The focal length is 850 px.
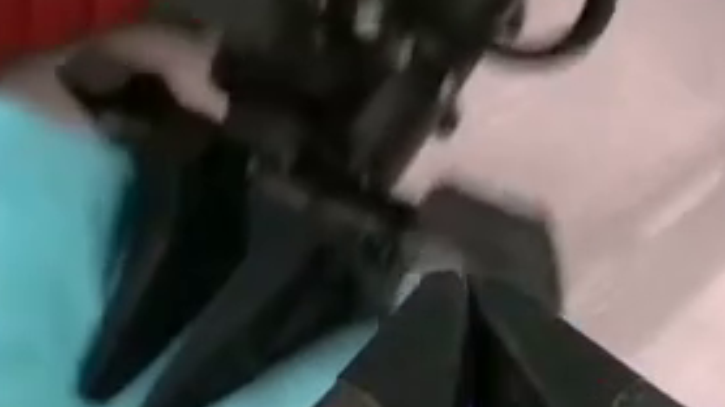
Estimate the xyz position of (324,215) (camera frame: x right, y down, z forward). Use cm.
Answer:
(-1.0, 0.3, 23.4)

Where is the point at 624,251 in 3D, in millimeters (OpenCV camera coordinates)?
(120, 22, 383)

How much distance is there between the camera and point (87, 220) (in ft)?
0.852

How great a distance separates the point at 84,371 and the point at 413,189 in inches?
7.57

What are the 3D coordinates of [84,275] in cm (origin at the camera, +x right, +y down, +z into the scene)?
(-8.2, 2.1, 25.3)

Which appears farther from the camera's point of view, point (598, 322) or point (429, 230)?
point (598, 322)

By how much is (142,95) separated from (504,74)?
243mm

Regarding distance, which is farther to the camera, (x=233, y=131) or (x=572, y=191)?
(x=572, y=191)

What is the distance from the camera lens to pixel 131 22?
0.437 metres

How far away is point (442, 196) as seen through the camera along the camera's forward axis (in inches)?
9.63

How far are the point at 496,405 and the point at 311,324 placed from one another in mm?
157

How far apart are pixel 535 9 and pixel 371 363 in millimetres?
467

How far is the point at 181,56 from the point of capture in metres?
0.431

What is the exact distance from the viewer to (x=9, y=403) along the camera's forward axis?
0.727ft

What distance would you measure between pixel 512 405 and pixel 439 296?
0.058 ft

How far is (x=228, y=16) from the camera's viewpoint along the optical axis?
21.9 centimetres

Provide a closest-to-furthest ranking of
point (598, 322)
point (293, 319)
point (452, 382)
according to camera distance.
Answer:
point (452, 382)
point (293, 319)
point (598, 322)

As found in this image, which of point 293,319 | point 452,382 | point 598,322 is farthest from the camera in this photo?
point 598,322

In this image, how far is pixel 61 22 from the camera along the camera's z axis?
1.329 ft

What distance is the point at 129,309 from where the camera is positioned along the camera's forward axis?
24.1 cm

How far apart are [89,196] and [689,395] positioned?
0.236m

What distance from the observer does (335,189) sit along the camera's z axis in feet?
0.783
